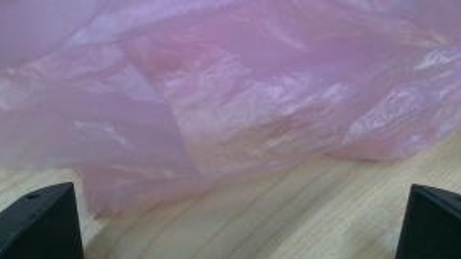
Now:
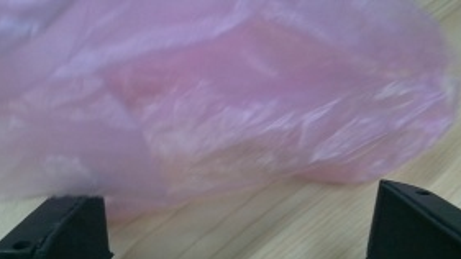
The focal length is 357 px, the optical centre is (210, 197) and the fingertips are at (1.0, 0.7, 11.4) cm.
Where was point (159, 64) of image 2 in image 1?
[179, 37]
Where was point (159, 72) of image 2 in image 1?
[180, 46]
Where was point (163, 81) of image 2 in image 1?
[184, 55]
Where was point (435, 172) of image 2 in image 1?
out of view
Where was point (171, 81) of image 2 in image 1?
[193, 55]
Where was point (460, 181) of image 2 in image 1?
out of view
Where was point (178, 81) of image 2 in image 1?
[200, 55]
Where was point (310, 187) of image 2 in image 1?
[344, 165]
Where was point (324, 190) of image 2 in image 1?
[358, 168]
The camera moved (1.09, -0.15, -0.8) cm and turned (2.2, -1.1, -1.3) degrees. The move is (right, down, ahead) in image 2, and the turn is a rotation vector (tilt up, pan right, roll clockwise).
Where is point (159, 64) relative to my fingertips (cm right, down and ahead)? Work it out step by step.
Same point in image 1: (179, 37)
Lens distortion: small
With the camera's turn undone = (179, 37) rotated by (-2.2, 1.1, 1.3) degrees = (190, 53)
Shift in x = 190 − 159 = 31 px
Pixels from centre = 190 − 210 = -20 px
Depth = (focal length × move right − pixels from centre × move ahead) / shift = (357 × 1.09 − (-20) × (-0.8)) / 31 = (389.13 − 16) / 31 = 373.13 / 31 = 12.0 cm
Right of the camera = (x − centre x) × depth / focal length = (159 − 210) × 12.0 / 357 = -1.7 cm
Down from the camera = (y − centre y) × depth / focal length = (64 − 197) × 12.0 / 357 = -4.5 cm
Offset = (right, down, depth) − fingertips = (-1.7, -4.5, 12.0) − (1.0, 0.7, 11.4) = (-2.7, -5.2, 0.6) cm
Between the fingers? no
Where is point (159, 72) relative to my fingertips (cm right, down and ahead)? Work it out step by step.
Same point in image 1: (180, 46)
Lens distortion: small
With the camera's turn undone = (180, 46) rotated by (-2.2, 1.1, 1.3) degrees = (191, 62)
Shift in x = 191 − 159 = 32 px
Pixels from centre = 191 − 210 = -19 px
Depth = (focal length × move right − pixels from centre × move ahead) / shift = (357 × 1.09 − (-19) × (-0.8)) / 32 = (389.13 − 15.2) / 32 = 373.93 / 32 = 11.7 cm
Right of the camera = (x − centre x) × depth / focal length = (159 − 210) × 11.7 / 357 = -1.7 cm
Down from the camera = (y − centre y) × depth / focal length = (72 − 197) × 11.7 / 357 = -4.1 cm
Offset = (right, down, depth) − fingertips = (-1.7, -4.1, 11.7) − (1.0, 0.7, 11.4) = (-2.7, -4.8, 0.3) cm
Between the fingers? no
